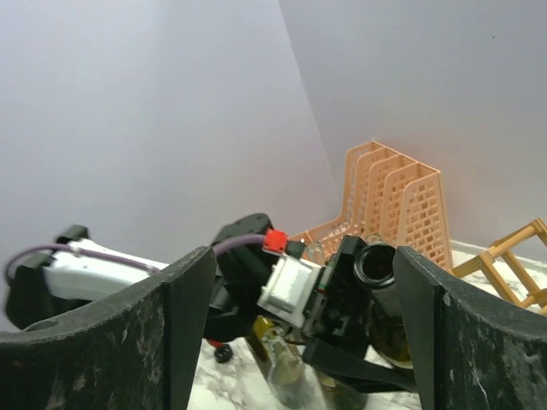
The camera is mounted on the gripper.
**Do you know how far the fingertips are from the bottle at pixel (288, 383)?**
about 42.4 centimeters

